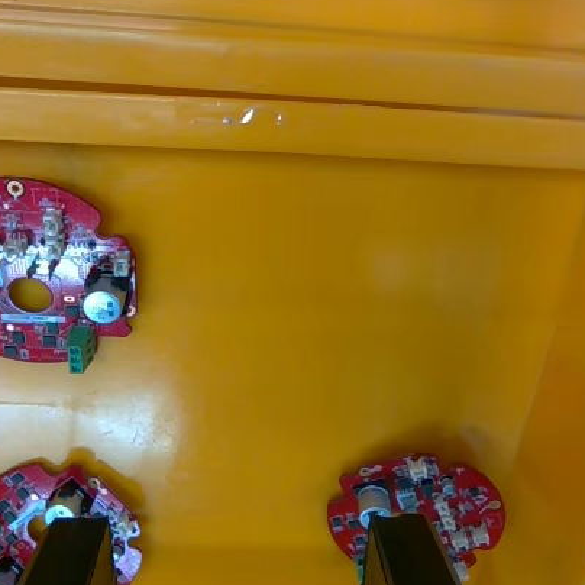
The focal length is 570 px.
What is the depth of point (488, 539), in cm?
29.5
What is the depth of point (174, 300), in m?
0.26
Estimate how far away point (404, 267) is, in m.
0.25
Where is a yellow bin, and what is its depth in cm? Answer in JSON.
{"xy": [345, 149], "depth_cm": 17.1}
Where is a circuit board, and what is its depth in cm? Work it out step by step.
Position in the image: (464, 508)
Opposite edges: (331, 500), (505, 524)
Apparent size = √((505 − 331)² + (524 − 500)²) = 176 px
True size ≈ 9.0 cm
Depth = focal length × true size ÷ apparent size = 570 × 9.0 ÷ 176 = 29.1 cm
